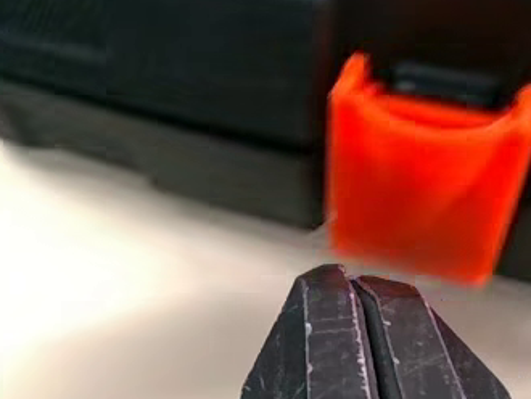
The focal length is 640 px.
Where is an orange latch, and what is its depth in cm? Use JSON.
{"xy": [435, 163], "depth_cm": 9.0}
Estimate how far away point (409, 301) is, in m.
0.08
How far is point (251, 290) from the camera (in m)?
0.13
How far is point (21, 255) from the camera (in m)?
0.14
